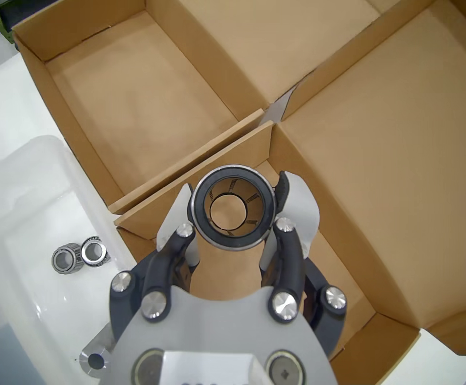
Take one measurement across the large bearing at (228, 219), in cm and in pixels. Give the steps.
Physical size ~ 4.8 cm
Endpoints: (220, 248), (245, 166)
Size in pixels = sqrt((245 - 220)**2 + (248 - 166)**2) = 86 px
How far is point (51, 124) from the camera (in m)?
0.25
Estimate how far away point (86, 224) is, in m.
0.23
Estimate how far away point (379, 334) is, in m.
0.20
